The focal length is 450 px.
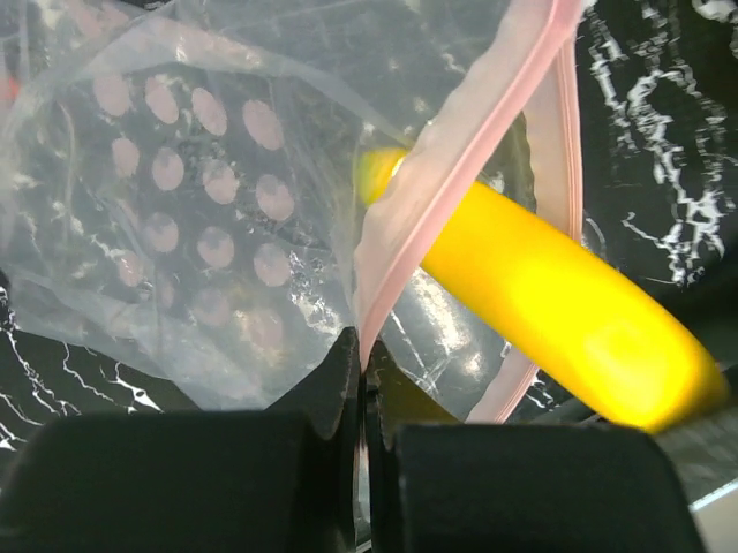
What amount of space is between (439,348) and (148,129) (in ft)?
0.908

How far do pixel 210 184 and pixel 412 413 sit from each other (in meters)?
0.293

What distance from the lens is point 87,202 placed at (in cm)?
32.6

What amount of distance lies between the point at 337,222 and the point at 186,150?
120mm

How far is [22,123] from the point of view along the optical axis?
307 mm

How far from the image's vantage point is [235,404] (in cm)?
36.9

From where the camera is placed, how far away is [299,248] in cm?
34.7

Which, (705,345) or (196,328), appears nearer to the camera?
(705,345)

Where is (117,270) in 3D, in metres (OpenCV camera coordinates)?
(-0.193, -0.008, 0.340)

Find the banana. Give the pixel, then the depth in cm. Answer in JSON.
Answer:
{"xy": [542, 288], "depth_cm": 12.9}

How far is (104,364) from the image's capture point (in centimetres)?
35.6

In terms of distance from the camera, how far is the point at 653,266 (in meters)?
0.380

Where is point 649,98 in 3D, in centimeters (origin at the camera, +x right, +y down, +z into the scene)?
(22.1, -14.5, 35.2)

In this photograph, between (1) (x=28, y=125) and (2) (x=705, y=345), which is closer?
(2) (x=705, y=345)

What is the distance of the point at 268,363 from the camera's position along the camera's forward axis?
0.364 meters

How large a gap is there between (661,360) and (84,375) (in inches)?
15.36

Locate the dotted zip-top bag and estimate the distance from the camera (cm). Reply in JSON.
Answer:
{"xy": [196, 207], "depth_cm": 33.3}

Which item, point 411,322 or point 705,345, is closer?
point 705,345

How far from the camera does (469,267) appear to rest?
13.9 cm
